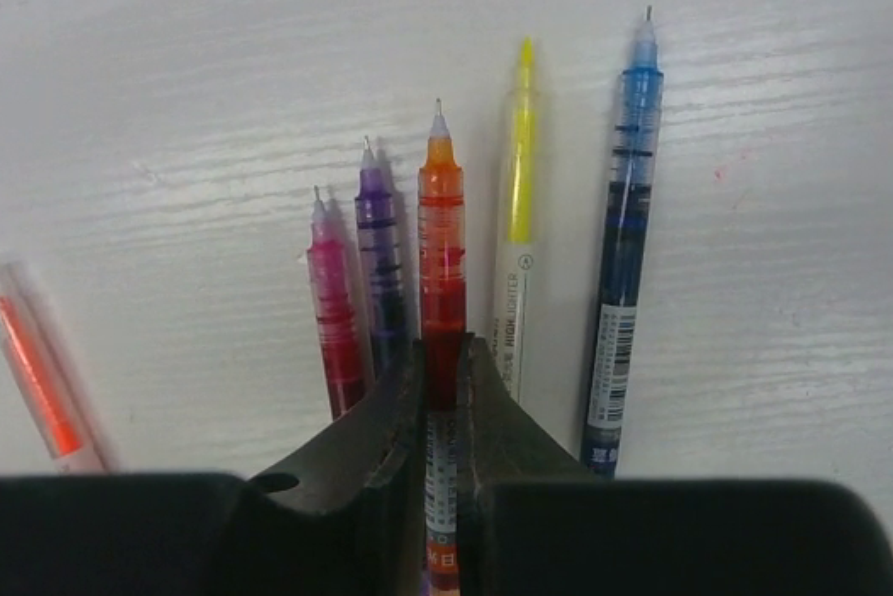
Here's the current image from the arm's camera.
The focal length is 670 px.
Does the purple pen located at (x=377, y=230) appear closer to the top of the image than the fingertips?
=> Yes
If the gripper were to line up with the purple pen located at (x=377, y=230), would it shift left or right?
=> Left
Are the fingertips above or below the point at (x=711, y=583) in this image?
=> Above
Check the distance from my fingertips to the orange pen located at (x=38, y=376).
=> 11.5 cm
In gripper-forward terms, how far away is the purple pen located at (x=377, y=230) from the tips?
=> 2.8 cm
